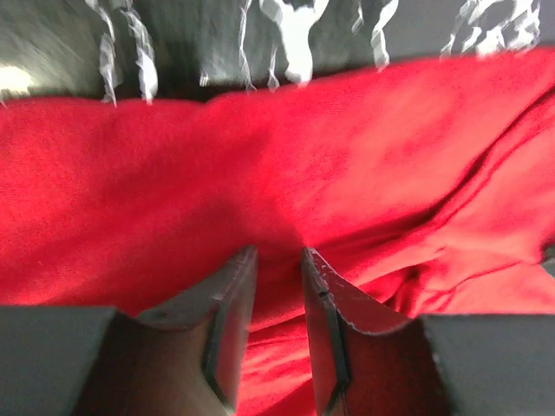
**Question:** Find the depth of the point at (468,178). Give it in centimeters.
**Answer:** Estimated at 17.0 cm.

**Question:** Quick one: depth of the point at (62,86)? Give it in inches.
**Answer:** Depth: 3.8 in.

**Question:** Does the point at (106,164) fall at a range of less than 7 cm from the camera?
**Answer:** no

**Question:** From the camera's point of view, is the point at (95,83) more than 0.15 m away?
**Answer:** no

